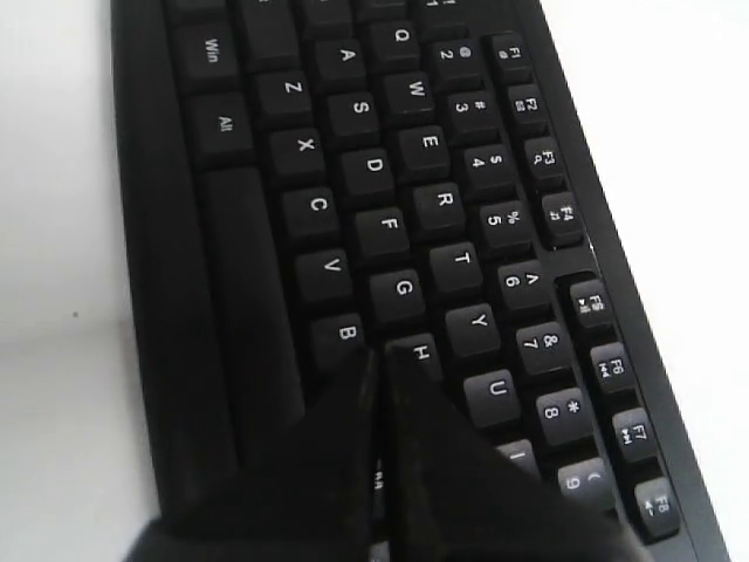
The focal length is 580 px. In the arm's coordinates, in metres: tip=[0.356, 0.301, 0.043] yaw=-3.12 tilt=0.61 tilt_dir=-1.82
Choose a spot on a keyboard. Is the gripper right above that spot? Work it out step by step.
Keyboard: pixel (355, 175)
Where the gripper would land: (353, 412)
Error right in the picture ≈ -0.001 m
Error up in the picture ≈ 0.067 m
Picture right, in the arm's axes = (cos(yaw), sin(yaw)) = (cos(-3.12), sin(-3.12)) = (-1.000, -0.022)
Picture up, in the arm's axes = (-sin(yaw), cos(yaw)) = (0.022, -1.000)
Move = error right × picture right + error up × picture up = -0.001 × (-1.000, -0.022) + 0.067 × (0.022, -1.000) = (0.002, -0.067) m
Goal = tip + move = (0.356, 0.301) + (0.002, -0.067) = (0.358, 0.234) m
Length of the move = √(0.002² + (-0.067)²) = 0.067 m
Lined up (within 0.02 m)? 0.067 ≥ 0.02, so no
